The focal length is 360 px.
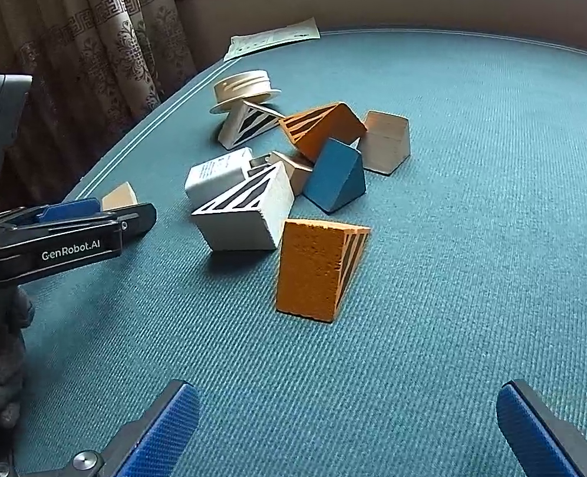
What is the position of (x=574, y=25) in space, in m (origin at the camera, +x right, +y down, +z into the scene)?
(0.397, -0.342, 0.351)

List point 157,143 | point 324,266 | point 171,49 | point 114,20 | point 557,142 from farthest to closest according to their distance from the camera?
point 171,49, point 114,20, point 157,143, point 557,142, point 324,266

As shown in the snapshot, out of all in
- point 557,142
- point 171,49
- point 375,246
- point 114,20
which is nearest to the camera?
point 375,246

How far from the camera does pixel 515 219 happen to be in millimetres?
169

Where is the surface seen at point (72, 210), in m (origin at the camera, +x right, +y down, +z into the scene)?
(-0.177, -0.027, 0.250)

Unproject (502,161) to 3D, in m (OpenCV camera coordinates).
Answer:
(0.133, -0.054, 0.203)

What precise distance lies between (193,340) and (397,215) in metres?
0.12

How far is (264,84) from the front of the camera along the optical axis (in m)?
0.30

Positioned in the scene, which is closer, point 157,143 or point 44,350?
point 44,350

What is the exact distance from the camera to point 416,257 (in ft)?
0.55

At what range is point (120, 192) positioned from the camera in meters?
0.26

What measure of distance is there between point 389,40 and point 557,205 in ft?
1.13

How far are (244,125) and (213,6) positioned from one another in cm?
52.6

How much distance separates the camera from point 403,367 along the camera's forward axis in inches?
5.24

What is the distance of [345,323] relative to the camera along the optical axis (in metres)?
0.15

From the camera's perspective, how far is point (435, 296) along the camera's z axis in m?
0.15

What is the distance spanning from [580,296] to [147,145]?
388 millimetres

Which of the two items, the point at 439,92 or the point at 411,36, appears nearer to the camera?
the point at 439,92

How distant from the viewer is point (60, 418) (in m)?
0.16

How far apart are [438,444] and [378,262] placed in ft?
0.30

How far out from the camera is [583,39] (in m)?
0.35

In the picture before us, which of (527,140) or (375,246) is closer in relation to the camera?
(375,246)

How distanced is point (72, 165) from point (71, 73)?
0.778 feet
